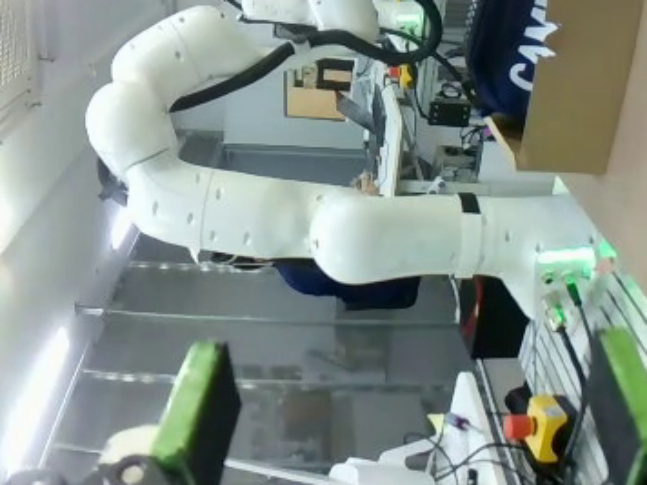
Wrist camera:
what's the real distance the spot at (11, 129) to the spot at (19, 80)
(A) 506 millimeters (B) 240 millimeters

(B)

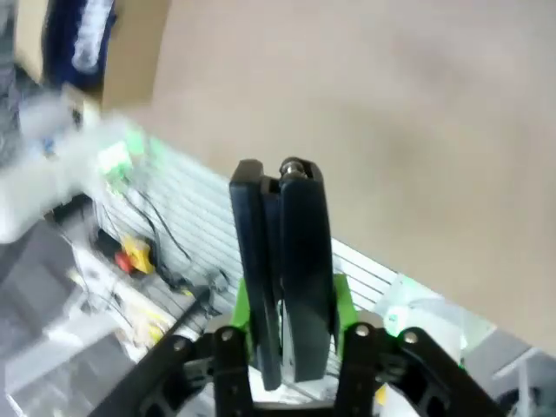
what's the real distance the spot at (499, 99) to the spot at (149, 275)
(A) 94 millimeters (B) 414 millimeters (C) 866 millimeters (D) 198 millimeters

(C)

